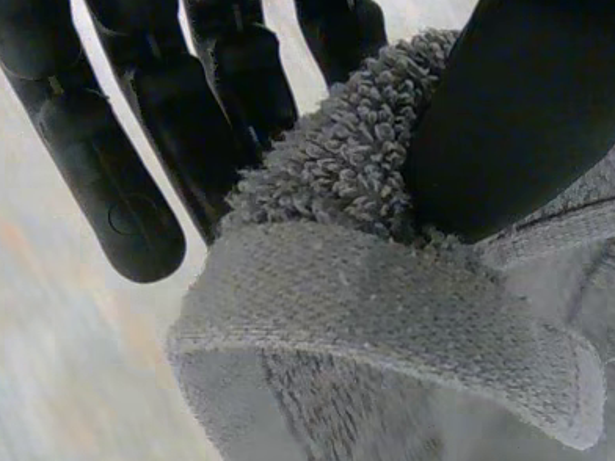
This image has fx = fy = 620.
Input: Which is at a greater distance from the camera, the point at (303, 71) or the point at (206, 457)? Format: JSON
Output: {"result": "point at (303, 71)"}
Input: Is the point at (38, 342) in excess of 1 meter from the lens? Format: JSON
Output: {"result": false}
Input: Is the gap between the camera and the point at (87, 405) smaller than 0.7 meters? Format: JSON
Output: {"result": true}
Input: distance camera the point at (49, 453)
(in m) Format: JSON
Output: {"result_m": 0.532}
